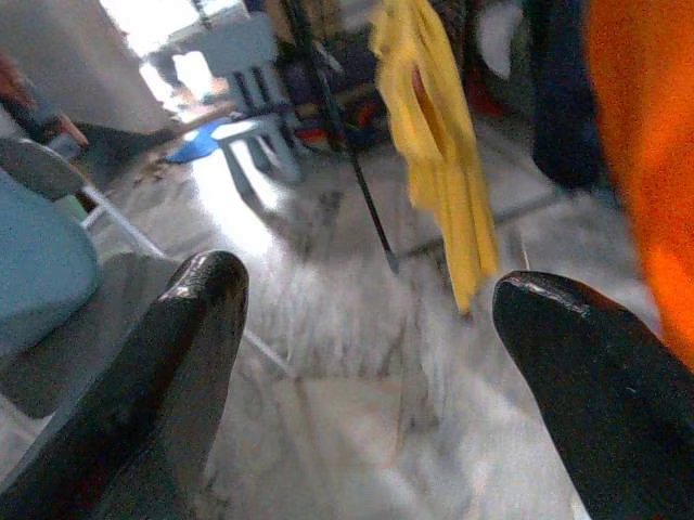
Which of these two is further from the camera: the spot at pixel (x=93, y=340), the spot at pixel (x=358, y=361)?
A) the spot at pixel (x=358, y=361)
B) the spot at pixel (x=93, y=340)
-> A
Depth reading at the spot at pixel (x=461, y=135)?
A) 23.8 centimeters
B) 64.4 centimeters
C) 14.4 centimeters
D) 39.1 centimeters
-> B
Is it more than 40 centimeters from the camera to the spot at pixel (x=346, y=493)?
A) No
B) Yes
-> B
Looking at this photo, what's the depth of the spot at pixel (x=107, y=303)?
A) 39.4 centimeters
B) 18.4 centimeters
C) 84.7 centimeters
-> C
